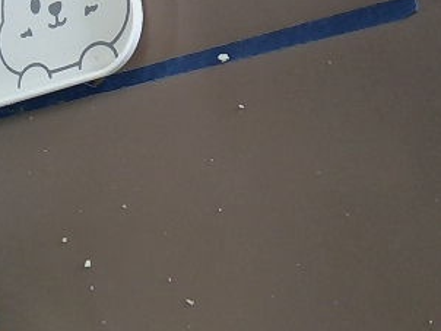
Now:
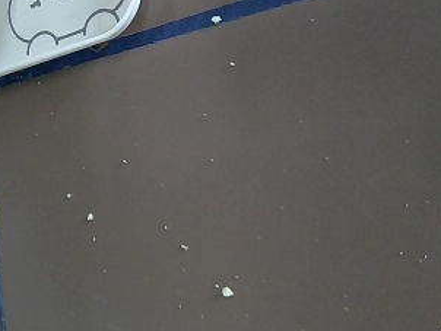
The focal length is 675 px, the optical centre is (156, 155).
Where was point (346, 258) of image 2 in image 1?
[369, 324]
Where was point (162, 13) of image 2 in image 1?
[164, 48]
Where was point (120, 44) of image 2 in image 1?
[118, 80]
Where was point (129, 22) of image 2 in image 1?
[128, 57]
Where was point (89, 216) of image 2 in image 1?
[87, 263]
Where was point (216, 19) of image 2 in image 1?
[224, 57]
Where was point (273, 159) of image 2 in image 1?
[288, 212]
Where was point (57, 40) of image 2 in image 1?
[50, 73]
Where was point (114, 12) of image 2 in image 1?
[112, 45]
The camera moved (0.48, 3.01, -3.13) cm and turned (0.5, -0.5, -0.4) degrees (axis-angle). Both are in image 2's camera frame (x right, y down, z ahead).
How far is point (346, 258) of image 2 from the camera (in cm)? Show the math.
Match in image 1: (369, 324)
Lens distortion: small
Corrected for the turn = (369, 324) rotated by (-0.5, 0.5, 0.4) degrees = (375, 332)
Disparity in y = 332 - 258 = 74 px
Pixels from centre = 332 - 155 = 177 px
Depth = (focal length * move down - pixels from centre * move ahead) / disparity = (675 * 3.01 - 177 * (-3.13)) / 74 = (2031.75 - (-554.01)) / 74 = 2585.76 / 74 = 34.9 cm
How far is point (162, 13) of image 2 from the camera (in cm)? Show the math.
Match in image 1: (164, 48)
Lens distortion: small
Corrected for the turn = (164, 48) rotated by (-0.5, 0.5, 0.4) degrees = (171, 54)
Disparity in y = 54 - 13 = 41 px
Pixels from centre = 54 - 155 = -101 px
Depth = (focal length * move down - pixels from centre * move ahead) / disparity = (675 * 3.01 - (-101) * (-3.13)) / 41 = (2031.75 - 316.13) / 41 = 1715.62 / 41 = 41.8 cm
